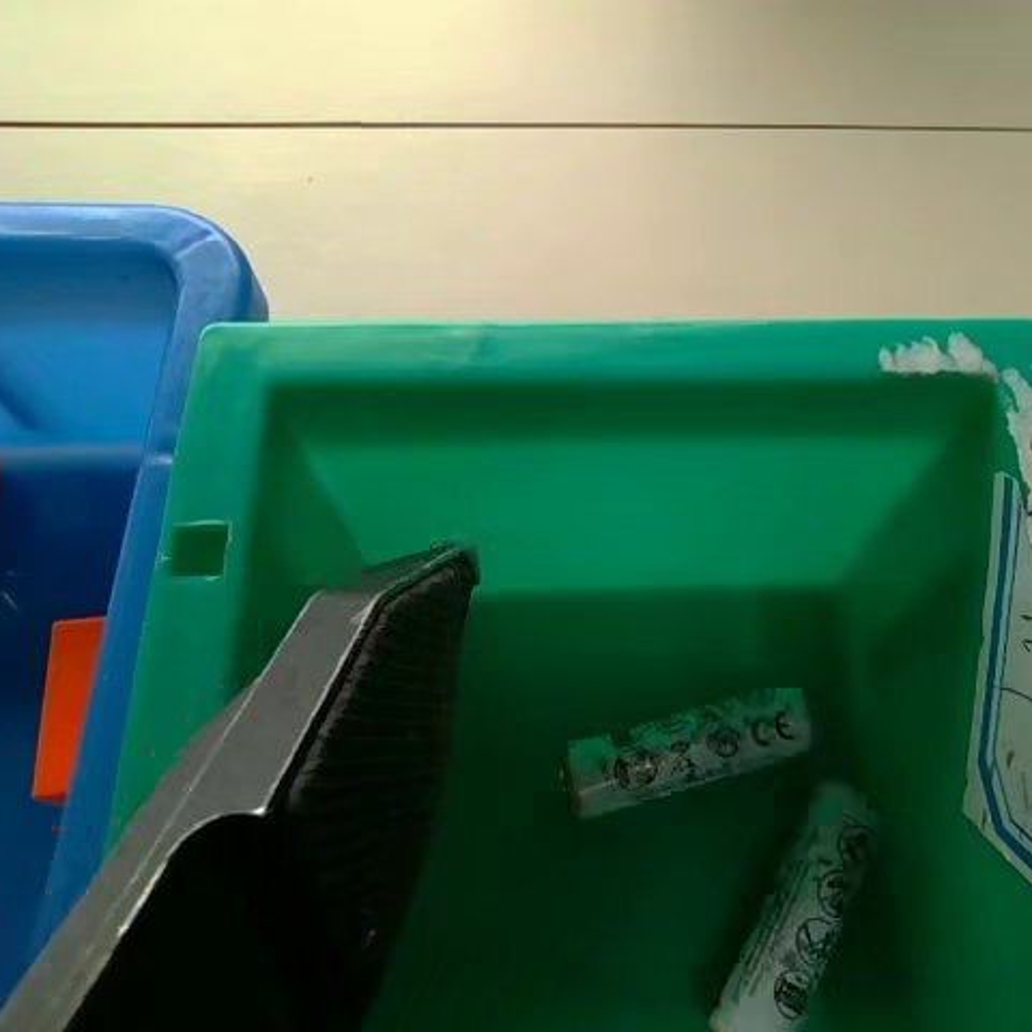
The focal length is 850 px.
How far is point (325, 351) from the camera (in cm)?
11.2
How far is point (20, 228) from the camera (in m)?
0.132
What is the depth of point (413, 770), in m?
0.074
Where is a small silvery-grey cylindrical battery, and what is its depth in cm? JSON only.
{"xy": [781, 962], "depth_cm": 14.0}
